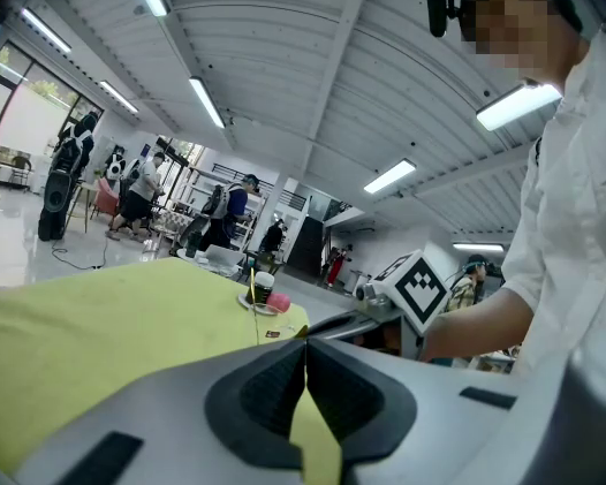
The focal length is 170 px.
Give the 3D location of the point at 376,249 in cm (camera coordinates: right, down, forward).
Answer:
(191.4, 16.7, 435.7)

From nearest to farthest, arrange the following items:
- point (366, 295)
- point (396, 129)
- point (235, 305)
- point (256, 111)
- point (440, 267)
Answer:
point (366, 295) → point (235, 305) → point (396, 129) → point (256, 111) → point (440, 267)

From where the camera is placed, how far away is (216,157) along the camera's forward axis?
414.5cm

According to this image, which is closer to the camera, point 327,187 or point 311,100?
point 311,100

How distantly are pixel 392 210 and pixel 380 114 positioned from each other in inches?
90.13

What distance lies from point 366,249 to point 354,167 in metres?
2.48

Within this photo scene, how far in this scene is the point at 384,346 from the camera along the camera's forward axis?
0.16 meters

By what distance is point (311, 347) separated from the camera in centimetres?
9.3

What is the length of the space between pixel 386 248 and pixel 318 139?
296.8cm

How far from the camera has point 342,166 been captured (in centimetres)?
292.3

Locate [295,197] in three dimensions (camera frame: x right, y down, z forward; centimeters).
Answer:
(-18.2, -109.6, 418.5)

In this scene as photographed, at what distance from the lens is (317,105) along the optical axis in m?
1.65

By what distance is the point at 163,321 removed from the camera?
260mm

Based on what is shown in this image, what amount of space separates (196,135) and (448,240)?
20.048 ft

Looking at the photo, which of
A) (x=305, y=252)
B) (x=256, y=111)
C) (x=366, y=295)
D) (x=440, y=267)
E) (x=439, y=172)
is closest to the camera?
(x=366, y=295)

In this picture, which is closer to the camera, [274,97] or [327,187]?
[274,97]

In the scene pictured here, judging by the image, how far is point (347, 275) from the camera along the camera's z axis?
423.9 centimetres

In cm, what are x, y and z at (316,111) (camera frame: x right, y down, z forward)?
(14.7, -149.4, 173.6)

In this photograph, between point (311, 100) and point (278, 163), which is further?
point (278, 163)

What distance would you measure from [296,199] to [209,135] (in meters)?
2.56

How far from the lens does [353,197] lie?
3726 millimetres

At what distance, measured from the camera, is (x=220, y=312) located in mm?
396

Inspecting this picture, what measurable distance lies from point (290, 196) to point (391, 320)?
166.40 inches
